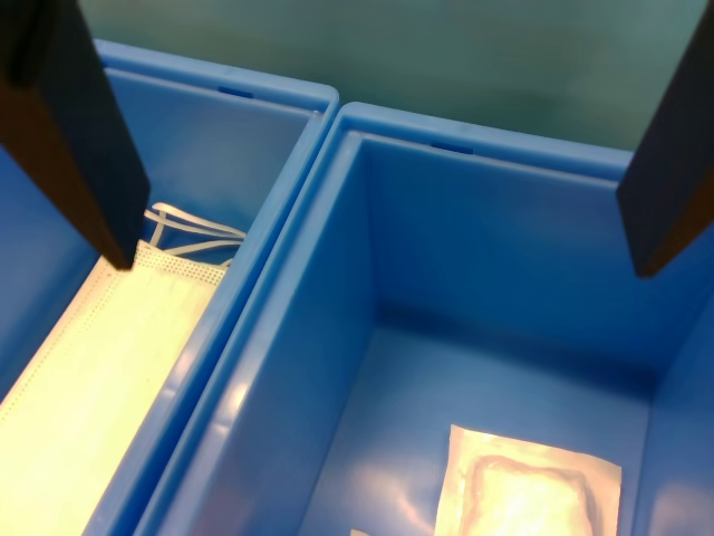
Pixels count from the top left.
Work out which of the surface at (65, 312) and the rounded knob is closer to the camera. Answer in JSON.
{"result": null}
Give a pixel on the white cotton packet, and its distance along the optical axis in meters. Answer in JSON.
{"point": [522, 496], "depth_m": 0.275}
